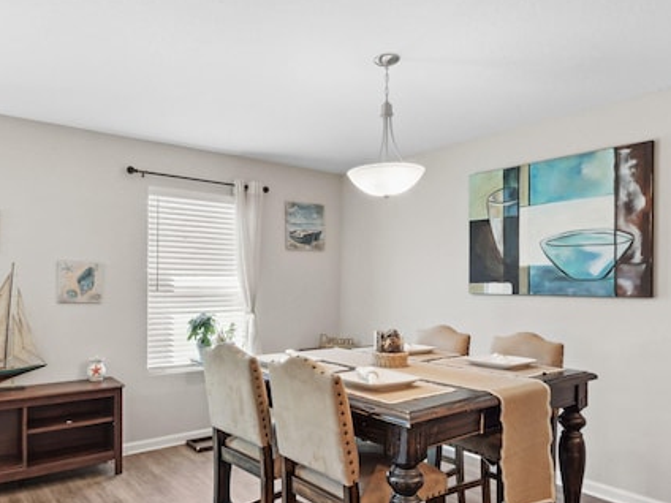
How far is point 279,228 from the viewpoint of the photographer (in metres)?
4.93

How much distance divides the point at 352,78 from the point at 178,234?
7.00 feet

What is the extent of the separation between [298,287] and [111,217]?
1.83 metres

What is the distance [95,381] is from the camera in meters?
3.68

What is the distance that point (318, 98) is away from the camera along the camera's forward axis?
10.8 ft

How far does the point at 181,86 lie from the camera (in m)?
3.08

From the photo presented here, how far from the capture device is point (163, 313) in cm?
427

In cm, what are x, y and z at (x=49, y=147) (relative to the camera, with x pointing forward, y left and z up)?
(374, 206, 74)

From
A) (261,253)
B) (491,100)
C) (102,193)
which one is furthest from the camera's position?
(261,253)

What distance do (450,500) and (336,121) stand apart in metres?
2.63

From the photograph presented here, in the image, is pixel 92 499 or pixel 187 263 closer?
pixel 92 499

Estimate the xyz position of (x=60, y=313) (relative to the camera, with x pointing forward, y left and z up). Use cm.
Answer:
(373, 201, -46)

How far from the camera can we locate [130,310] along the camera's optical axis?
4059 millimetres

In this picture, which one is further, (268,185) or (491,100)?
(268,185)

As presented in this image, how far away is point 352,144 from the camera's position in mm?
4337

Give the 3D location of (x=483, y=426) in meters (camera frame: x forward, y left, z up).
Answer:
(2.11, -0.59, -0.71)

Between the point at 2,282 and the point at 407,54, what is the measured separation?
9.88 feet

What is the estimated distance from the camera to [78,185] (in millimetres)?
3851

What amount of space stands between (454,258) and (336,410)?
2.66m

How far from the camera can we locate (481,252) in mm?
4054

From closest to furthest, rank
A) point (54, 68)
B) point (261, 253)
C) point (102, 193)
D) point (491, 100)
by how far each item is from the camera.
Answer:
point (54, 68)
point (491, 100)
point (102, 193)
point (261, 253)

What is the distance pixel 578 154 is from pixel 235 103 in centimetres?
226

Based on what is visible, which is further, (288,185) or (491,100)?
(288,185)
